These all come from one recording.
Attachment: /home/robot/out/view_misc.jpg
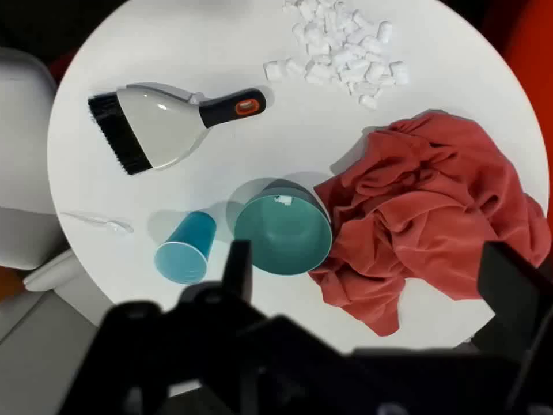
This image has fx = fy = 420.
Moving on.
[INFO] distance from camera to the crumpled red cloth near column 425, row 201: 62.4 cm
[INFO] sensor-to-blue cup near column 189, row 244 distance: 70.1 cm
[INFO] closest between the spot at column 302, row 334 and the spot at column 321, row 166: the spot at column 302, row 334
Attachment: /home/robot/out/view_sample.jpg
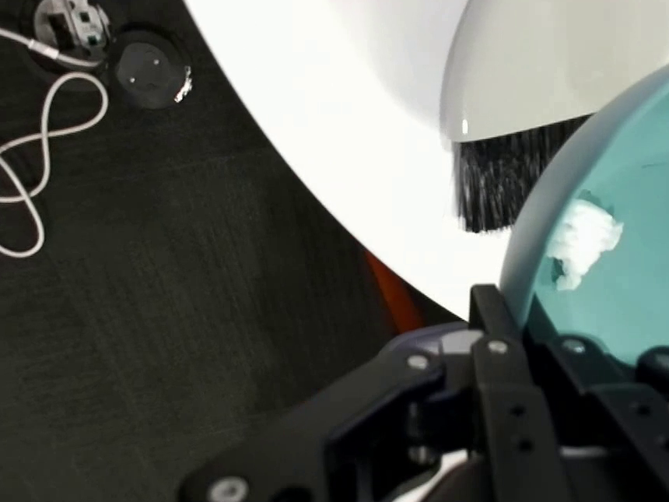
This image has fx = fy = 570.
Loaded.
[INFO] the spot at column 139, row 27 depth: 100.5 cm
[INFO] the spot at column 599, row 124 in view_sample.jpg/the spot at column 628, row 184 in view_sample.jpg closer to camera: the spot at column 599, row 124 in view_sample.jpg
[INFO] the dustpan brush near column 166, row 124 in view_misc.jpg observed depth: 67.7 cm
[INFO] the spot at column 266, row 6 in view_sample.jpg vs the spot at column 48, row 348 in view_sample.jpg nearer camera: the spot at column 266, row 6 in view_sample.jpg
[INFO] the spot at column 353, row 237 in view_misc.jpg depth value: 70.5 cm
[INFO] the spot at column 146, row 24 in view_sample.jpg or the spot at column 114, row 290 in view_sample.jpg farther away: the spot at column 114, row 290 in view_sample.jpg
